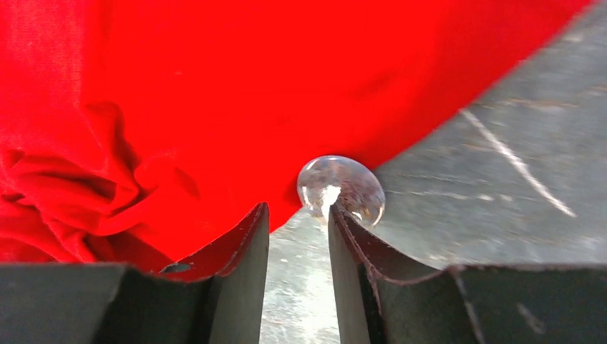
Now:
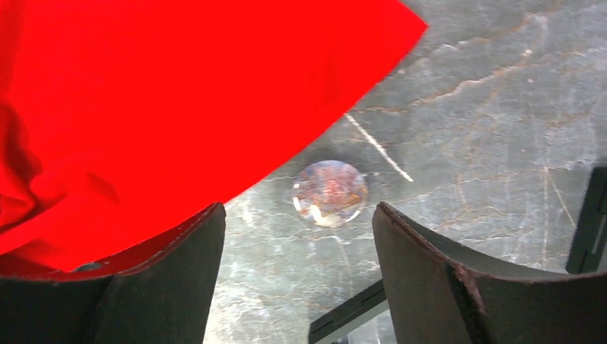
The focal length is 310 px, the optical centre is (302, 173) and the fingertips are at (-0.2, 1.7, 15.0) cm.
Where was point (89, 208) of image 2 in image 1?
[176, 201]
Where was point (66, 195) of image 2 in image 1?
[158, 187]
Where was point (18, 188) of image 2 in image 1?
[126, 175]
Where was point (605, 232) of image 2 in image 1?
out of view
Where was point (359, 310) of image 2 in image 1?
out of view
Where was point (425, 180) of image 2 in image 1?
[597, 216]
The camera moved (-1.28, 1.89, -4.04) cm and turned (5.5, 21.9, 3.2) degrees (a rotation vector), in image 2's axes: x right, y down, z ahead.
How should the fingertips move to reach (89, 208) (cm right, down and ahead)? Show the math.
In image 1: (176, 201)
Lens distortion: small
Corrected for the turn = (176, 201) rotated by (-5.5, -21.9, -3.2) degrees = (2, 258)
Disparity in x = 2 - 89 = -87 px
Pixels from centre = 2 - 302 = -300 px
Depth = (focal length * move right - pixels from centre * move ahead) / disparity = (310 * (-1.28) - (-300) * (-4.04)) / (-87) = (-396.8 - 1212) / (-87) = -1608.8 / (-87) = 18.5 cm
Right of the camera = (x - centre x) * depth / focal length = (89 - 302) * 18.5 / 310 = -12.7 cm
Down from the camera = (y - centre y) * depth / focal length = (208 - 173) * 18.5 / 310 = 2.1 cm
Offset = (right, down, depth) - fingertips = (-12.7, 2.1, 18.5) - (-0.2, 1.7, 15.0) = (-12.5, 0.4, 3.5) cm
Between the fingers? no
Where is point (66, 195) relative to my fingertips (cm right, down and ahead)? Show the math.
In image 1: (158, 187)
Lens distortion: small
Corrected for the turn = (158, 187) rotated by (-5.5, -21.9, -3.2) degrees = (-29, 242)
Disparity in x = -29 - 66 = -95 px
Pixels from centre = -29 - 302 = -331 px
Depth = (focal length * move right - pixels from centre * move ahead) / disparity = (310 * (-1.28) - (-331) * (-4.04)) / (-95) = (-396.8 - 1337.24) / (-95) = -1734.04 / (-95) = 18.3 cm
Right of the camera = (x - centre x) * depth / focal length = (66 - 302) * 18.3 / 310 = -13.9 cm
Down from the camera = (y - centre y) * depth / focal length = (195 - 173) * 18.3 / 310 = 1.3 cm
Offset = (right, down, depth) - fingertips = (-13.9, 1.3, 18.3) - (-0.2, 1.7, 15.0) = (-13.7, -0.4, 3.3) cm
Between the fingers? no
